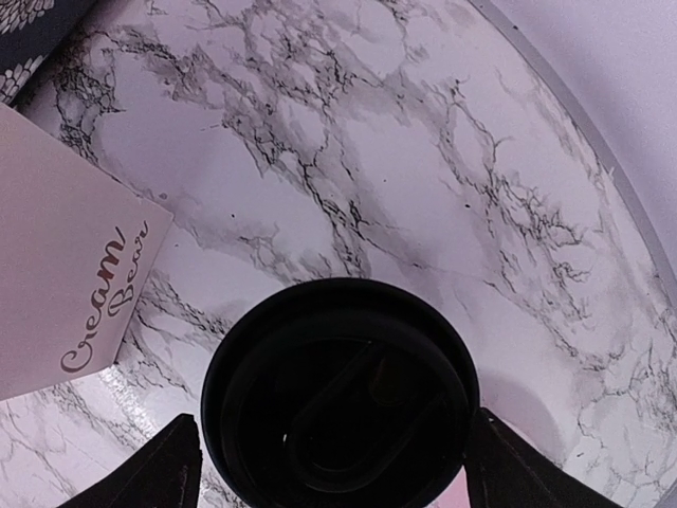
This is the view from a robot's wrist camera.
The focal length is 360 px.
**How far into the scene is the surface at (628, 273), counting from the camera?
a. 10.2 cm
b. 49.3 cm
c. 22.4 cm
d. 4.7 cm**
c. 22.4 cm

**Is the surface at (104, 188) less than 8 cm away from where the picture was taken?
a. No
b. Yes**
a. No

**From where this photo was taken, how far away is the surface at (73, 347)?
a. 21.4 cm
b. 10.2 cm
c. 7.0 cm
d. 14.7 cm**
d. 14.7 cm

